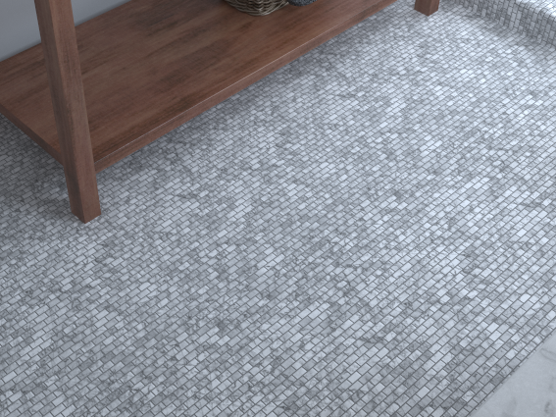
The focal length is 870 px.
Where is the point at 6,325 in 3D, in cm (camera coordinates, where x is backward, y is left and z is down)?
(-197, 63, 27)

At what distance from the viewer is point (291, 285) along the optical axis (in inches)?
82.5

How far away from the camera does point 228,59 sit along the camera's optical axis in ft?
8.07

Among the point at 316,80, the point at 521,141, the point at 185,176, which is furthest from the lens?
the point at 316,80

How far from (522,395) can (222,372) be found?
100 cm

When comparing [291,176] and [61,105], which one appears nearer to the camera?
[61,105]

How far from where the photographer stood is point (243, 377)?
1904mm

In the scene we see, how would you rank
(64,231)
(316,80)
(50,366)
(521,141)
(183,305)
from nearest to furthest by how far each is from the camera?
1. (50,366)
2. (183,305)
3. (64,231)
4. (521,141)
5. (316,80)

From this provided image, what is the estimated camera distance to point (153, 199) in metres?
2.28

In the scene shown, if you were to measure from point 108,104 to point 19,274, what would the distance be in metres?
0.52

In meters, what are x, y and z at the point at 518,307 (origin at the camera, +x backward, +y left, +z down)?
(-2.08, -0.55, 0.23)

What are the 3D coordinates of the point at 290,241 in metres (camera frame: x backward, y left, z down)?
(-2.19, -0.03, 0.08)

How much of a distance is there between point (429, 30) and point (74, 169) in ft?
4.49

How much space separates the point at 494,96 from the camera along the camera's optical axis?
8.68 ft

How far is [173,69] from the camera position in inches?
95.3

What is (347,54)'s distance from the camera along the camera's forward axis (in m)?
2.78

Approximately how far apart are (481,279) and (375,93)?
0.74 metres

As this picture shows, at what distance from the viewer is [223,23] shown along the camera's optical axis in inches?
102

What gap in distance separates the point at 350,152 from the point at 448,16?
80cm

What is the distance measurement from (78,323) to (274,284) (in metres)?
0.47

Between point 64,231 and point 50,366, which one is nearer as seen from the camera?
point 50,366

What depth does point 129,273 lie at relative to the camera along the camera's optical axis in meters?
2.10

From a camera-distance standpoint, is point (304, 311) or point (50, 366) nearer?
point (50, 366)
